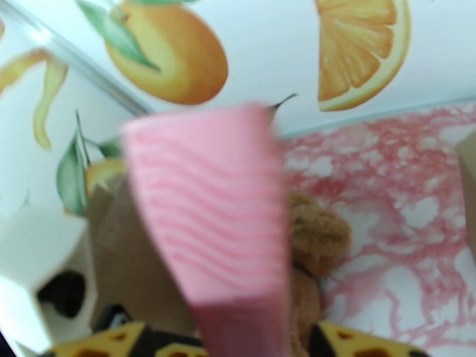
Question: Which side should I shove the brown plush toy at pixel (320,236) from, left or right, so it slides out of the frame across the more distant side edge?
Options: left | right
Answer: right

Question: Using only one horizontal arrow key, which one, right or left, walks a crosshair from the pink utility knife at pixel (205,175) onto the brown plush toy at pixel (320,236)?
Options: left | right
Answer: right

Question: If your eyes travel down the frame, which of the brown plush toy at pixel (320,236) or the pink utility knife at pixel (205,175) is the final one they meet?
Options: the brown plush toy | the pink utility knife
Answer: the brown plush toy

